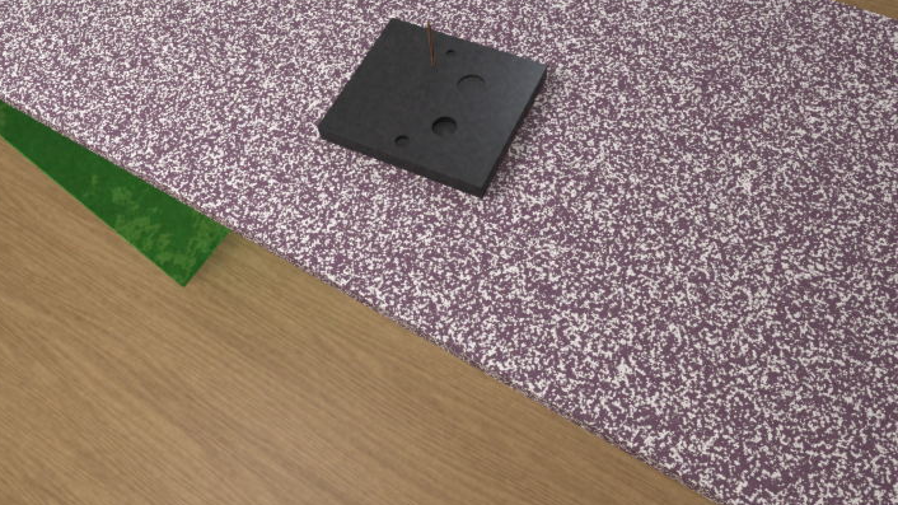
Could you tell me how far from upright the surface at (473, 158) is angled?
roughly 90 deg
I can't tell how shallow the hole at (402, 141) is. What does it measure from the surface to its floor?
roughly 0.2 in
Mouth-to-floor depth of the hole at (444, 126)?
roughly 0.3 in
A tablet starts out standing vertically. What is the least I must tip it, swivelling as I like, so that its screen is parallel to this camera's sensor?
roughly 63 deg
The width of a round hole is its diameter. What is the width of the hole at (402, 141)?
roughly 0.6 in
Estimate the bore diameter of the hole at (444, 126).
roughly 1.1 in
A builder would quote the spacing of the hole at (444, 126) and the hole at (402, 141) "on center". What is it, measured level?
roughly 1.9 in
